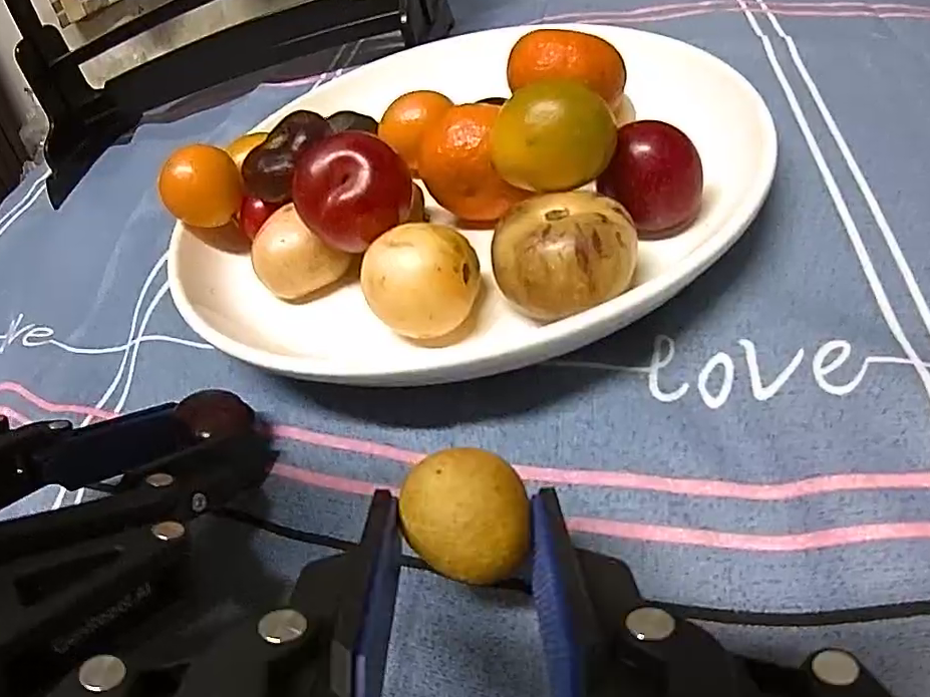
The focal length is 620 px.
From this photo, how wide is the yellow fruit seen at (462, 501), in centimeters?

Roughly 2.4 cm

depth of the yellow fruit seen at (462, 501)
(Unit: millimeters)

Roughly 110 mm

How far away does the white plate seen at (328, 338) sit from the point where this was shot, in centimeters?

Roughly 21.6 cm

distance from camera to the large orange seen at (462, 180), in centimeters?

Roughly 21.9 cm

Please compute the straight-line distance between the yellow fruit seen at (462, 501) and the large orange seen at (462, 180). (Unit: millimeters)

Roughly 142 mm

